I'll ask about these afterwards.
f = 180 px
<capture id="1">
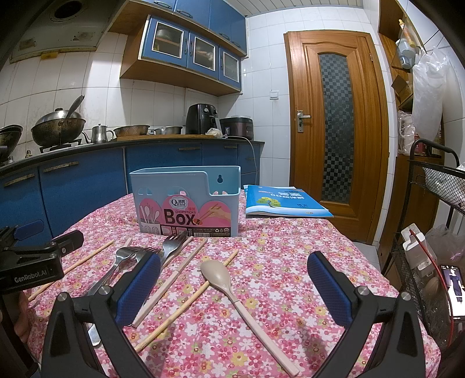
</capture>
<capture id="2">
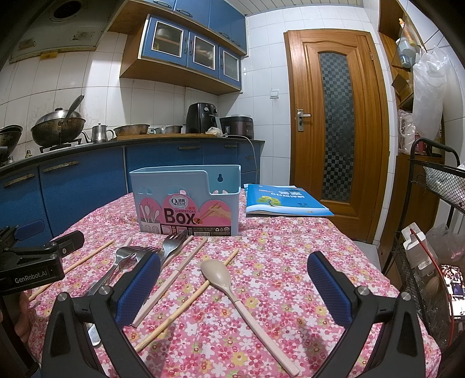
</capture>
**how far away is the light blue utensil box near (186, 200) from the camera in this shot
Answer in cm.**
27.1 cm

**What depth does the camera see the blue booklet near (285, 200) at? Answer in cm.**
44.5 cm

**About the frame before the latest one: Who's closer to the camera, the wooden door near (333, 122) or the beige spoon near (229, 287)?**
the beige spoon

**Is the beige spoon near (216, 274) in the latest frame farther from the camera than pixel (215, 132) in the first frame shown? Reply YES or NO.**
NO

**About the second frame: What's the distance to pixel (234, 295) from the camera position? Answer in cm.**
15.7 cm

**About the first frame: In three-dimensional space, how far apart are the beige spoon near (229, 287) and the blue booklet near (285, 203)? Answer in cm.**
30.9 cm

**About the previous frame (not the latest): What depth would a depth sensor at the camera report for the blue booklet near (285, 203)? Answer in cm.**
43.5 cm

